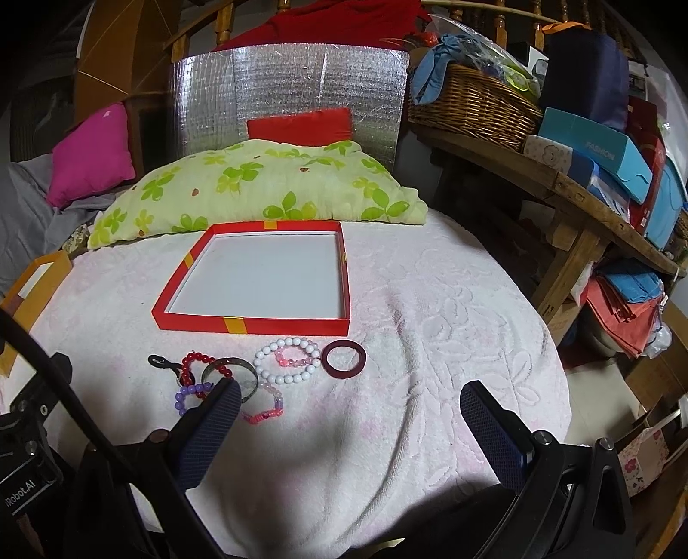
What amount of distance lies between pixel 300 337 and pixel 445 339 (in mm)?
193

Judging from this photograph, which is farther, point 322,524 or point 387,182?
point 387,182

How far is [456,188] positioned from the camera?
3.416ft

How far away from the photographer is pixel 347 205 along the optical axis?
558mm

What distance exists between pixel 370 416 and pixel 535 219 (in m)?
0.808

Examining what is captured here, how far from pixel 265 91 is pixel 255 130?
0.179m

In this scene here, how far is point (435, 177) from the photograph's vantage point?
1071 mm

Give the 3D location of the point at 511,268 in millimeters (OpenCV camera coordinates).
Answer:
(551, -115, 768)

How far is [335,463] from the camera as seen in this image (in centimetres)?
21.6

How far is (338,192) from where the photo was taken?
54.5 centimetres

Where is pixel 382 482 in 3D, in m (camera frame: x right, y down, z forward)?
(0.032, 0.168, 0.206)

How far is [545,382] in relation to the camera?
0.985 feet

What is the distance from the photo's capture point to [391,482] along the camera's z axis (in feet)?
0.675

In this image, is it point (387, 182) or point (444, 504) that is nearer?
point (444, 504)

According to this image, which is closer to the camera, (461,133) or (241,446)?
(241,446)

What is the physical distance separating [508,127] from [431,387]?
740 mm

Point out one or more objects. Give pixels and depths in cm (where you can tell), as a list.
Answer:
- dark red ring (344, 354)
- white towel-covered tabletop (452, 344): 33.6 cm
- red tray (252, 325): 30.8 cm

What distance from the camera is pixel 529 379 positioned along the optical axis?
303 millimetres
